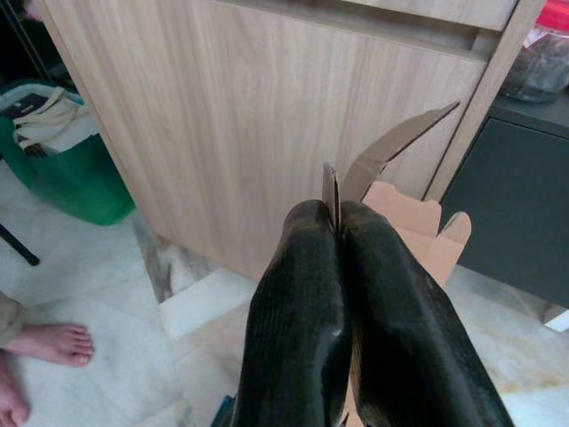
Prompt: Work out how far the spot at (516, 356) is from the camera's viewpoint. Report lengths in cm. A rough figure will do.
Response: About 79 centimetres.

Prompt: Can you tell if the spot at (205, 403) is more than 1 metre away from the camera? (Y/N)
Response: N.

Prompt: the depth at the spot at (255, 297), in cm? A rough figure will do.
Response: About 6 centimetres.

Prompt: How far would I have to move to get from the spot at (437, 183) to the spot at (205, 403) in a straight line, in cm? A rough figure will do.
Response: About 65 centimetres.

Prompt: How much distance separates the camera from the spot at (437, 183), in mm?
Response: About 385 millimetres.

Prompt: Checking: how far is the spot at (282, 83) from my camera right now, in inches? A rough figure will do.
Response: About 16 inches.

